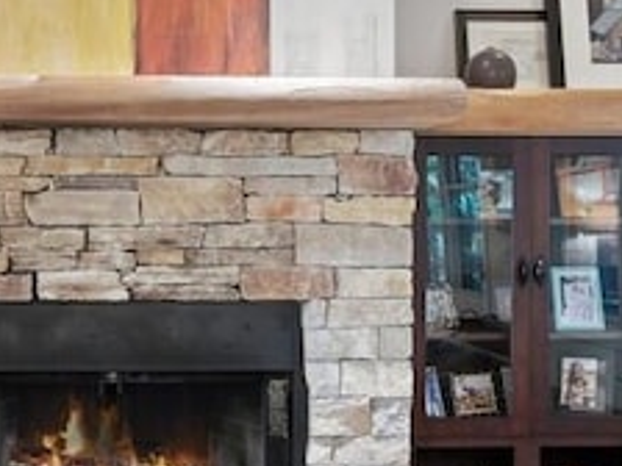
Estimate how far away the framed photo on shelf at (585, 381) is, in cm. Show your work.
Endpoints: (582, 356), (582, 412)
Physical span ≈ 17.8 cm
Span in pixels = 412 − 356 = 56 px
Focal length ≈ 1340 px
Distance = focal length × physical span ÷ span in pixels = 1340 × 17.8 ÷ 56 = 425.9 cm
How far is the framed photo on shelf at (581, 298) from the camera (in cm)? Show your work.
Endpoints: (577, 265), (577, 331)
Physical span ≈ 21.2 cm
Span in pixels = 331 − 265 = 66 px
Distance = focal length × physical span ÷ span in pixels = 1340 × 21.2 ÷ 66 = 430.4 cm
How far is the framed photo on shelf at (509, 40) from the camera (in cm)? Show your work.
Endpoints: (455, 47), (547, 47)
Physical span ≈ 32.4 cm
Span in pixels = 547 − 455 = 92 px
Distance = focal length × physical span ÷ span in pixels = 1340 × 32.4 ÷ 92 = 471.9 cm
